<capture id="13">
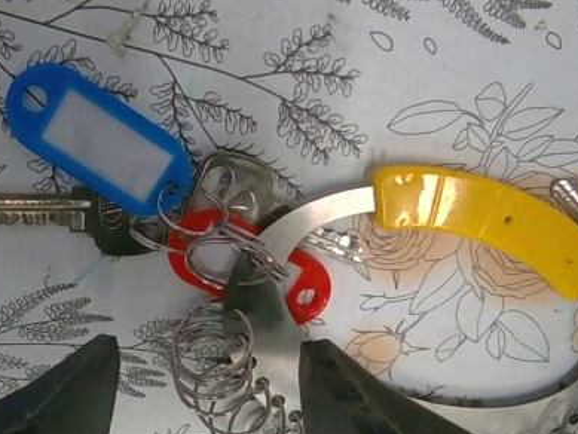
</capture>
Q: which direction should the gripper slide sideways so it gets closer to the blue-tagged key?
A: left
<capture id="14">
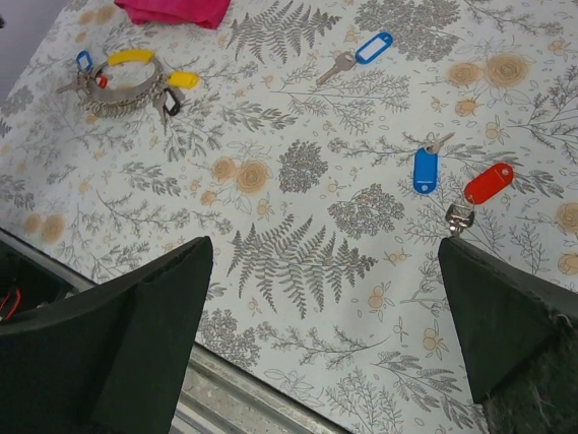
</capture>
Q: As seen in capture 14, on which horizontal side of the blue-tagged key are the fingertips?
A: left
